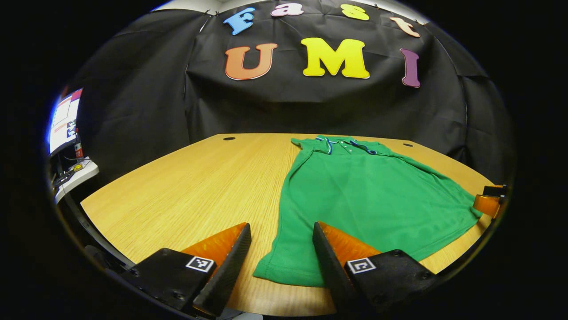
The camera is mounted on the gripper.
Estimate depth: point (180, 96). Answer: about 56.9cm
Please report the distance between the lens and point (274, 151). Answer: about 38.9cm
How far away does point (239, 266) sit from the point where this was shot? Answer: about 8.4cm
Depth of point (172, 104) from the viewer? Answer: about 54.3cm
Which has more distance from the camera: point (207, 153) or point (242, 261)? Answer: point (207, 153)
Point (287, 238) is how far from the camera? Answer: about 13.1cm
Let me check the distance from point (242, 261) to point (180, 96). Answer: about 89.5cm
